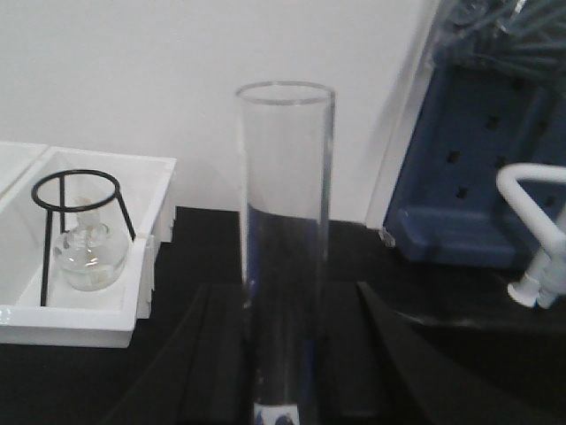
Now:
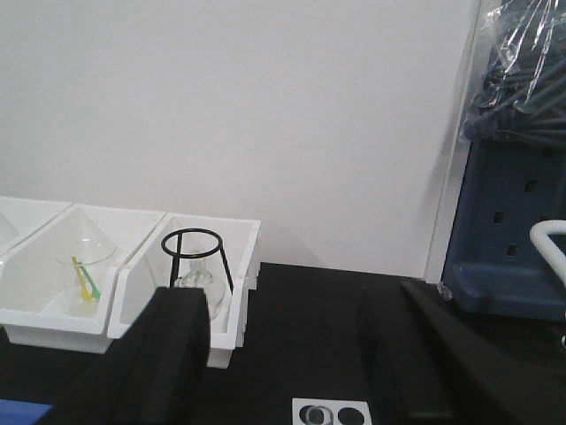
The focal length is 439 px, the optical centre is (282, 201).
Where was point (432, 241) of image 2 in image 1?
[378, 182]
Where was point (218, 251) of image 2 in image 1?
[115, 200]
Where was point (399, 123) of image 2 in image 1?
[351, 38]
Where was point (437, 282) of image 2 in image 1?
[379, 226]
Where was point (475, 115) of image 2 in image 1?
[449, 34]
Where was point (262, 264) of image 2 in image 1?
[179, 209]
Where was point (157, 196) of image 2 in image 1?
[36, 120]
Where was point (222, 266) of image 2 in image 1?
[122, 218]
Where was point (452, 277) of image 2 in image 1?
[396, 223]
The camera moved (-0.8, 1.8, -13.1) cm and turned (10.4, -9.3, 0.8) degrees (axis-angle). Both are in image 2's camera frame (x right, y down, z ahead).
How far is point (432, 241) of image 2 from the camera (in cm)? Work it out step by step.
Same point in image 1: (378, 182)
Lens distortion: small
With the camera's turn undone = (378, 182) rotated by (-10.4, 9.3, -0.8) degrees = (458, 261)
Shift in x = 458 - 432 = 26 px
Pixels from centre = 458 - 282 = 176 px
Depth = (focal length × move right - pixels from centre × move ahead) / shift = (439 × (-0.8) - 176 × (-13.1)) / 26 = (-351.2 - (-2305.6)) / 26 = 1954.4 / 26 = 75.2 cm
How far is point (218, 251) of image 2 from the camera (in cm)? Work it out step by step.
Same point in image 1: (115, 200)
Lens distortion: small
With the camera's turn undone = (115, 200) rotated by (-10.4, 9.3, -0.8) degrees = (191, 281)
Shift in y = 281 - 251 = 30 px
Pixels from centre = 281 - 201 = 80 px
Depth = (focal length × move down - pixels from centre × move ahead) / shift = (439 × 1.8 - 80 × (-13.1)) / 30 = (790.2 - (-1048)) / 30 = 1838.2 / 30 = 61.3 cm
